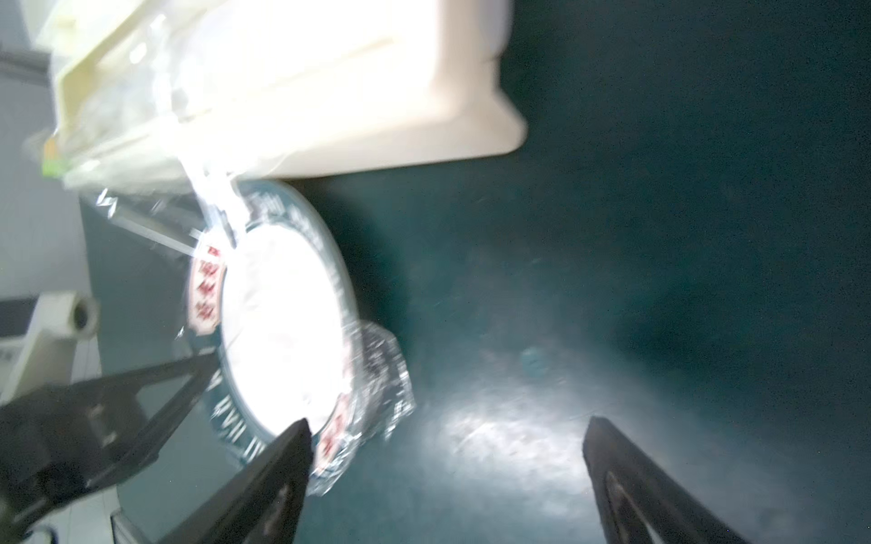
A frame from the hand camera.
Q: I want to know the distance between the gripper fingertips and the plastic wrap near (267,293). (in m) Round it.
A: roughly 0.19 m
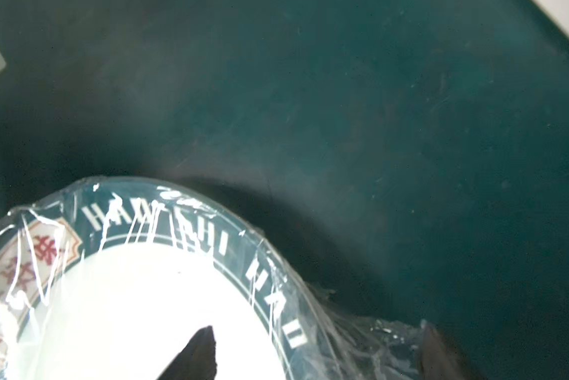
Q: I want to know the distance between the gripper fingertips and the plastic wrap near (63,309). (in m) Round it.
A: roughly 0.14 m
